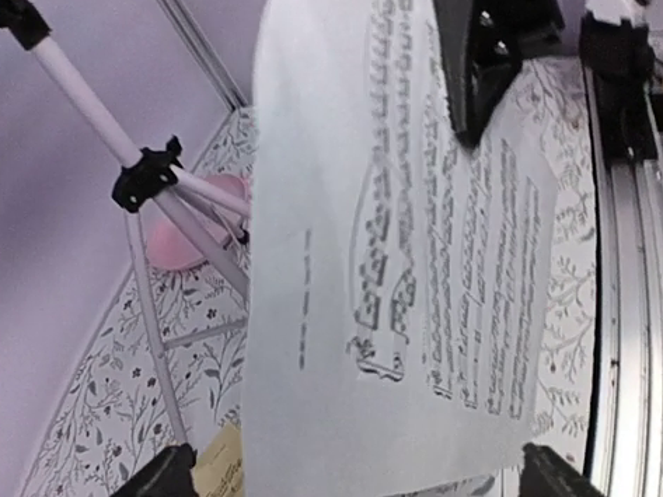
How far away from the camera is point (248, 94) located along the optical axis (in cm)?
102.4

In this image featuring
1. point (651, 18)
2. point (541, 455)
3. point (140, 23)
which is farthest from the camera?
point (140, 23)

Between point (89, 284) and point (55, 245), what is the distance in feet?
0.299

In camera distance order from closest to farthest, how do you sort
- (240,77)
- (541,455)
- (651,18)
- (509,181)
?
(541,455), (509,181), (651,18), (240,77)

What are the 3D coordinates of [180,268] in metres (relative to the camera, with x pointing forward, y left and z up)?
(0.704, 0.231, -0.031)

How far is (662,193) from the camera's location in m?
0.443

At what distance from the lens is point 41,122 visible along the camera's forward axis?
65.2 centimetres

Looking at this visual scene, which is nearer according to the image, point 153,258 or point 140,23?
point 153,258

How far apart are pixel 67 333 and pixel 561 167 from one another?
0.771 meters

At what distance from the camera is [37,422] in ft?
2.075

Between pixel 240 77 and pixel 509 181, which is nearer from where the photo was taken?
pixel 509 181

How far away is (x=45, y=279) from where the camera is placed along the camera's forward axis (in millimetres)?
668

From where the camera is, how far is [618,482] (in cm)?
30.7

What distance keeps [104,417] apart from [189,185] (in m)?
0.418

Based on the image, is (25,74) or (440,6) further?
(25,74)

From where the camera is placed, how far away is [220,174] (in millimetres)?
825

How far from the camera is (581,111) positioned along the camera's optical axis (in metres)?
0.575

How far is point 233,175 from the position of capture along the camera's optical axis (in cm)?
82.0

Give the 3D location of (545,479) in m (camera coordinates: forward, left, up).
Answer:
(0.080, -0.042, -0.046)

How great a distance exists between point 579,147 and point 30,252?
79.9 centimetres

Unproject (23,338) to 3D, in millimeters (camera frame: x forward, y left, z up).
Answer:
(629, 478, -141)

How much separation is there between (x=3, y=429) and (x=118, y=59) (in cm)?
66.1

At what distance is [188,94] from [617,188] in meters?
0.813
